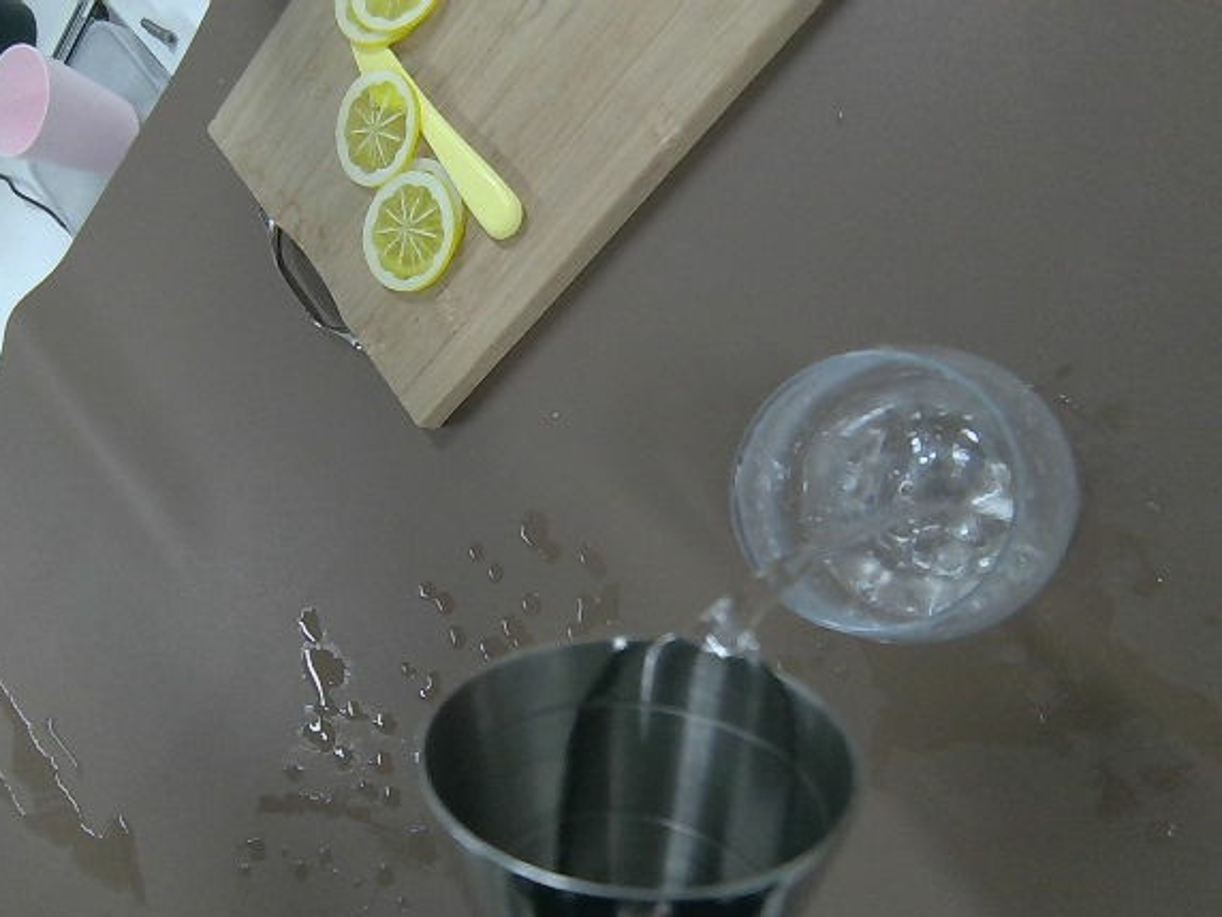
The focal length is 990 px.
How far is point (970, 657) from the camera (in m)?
0.387
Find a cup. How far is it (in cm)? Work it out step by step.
Pixel: (48, 112)
Edges: (33, 159), (78, 74)
Size in pixels = sqrt((78 - 33)^2 + (159 - 74)^2) = 96 px
Physical size: about 6.6 cm
Depth = focal length * physical size / size in pixels = 990 * 6.6 / 96 = 68.1 cm
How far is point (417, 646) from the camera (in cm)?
52.7
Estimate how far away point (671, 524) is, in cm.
45.1
